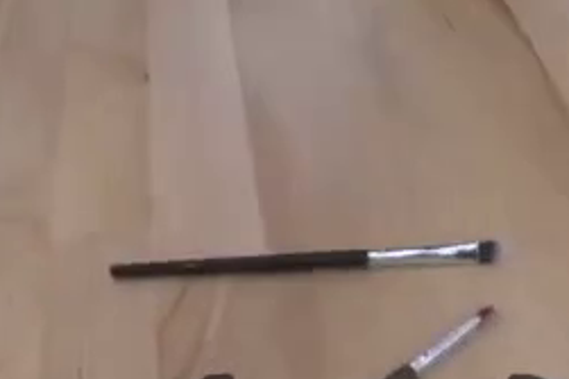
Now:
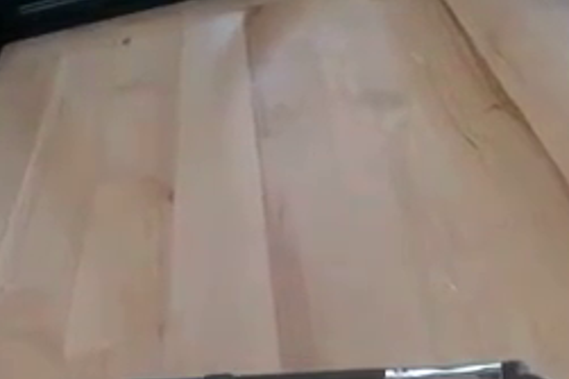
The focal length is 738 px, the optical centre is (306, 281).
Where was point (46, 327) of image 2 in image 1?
[30, 212]
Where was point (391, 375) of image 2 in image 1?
[373, 256]
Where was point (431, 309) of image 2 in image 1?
[411, 192]
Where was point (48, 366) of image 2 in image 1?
[37, 250]
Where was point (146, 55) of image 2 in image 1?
out of view
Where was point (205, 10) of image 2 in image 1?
out of view
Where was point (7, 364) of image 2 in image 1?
out of view
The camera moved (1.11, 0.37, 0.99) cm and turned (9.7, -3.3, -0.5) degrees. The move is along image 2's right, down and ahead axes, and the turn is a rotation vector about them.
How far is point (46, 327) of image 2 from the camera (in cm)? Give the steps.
In image 1: (30, 212)
Lens distortion: small
Corrected for the turn = (30, 212) rotated by (-9.7, 3.3, 0.5) degrees = (78, 335)
Shift in x = 78 - 46 = 32 px
Pixels from centre = 78 - 306 = -228 px
Depth = (focal length * move right - pixels from centre * move ahead) / shift = (738 * 1.11 - (-228) * 0.99) / 32 = (819.18 - (-225.72)) / 32 = 1044.9 / 32 = 32.7 cm
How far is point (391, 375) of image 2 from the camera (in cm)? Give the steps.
In image 1: (373, 256)
Lens distortion: small
Corrected for the turn = (373, 256) rotated by (-9.7, 3.3, 0.5) degrees = (417, 383)
Shift in x = 417 - 391 = 26 px
Pixels from centre = 417 - 306 = 111 px
Depth = (focal length * move right - pixels from centre * move ahead) / shift = (738 * 1.11 - 111 * 0.99) / 26 = (819.18 - 109.89) / 26 = 709.29 / 26 = 27.3 cm
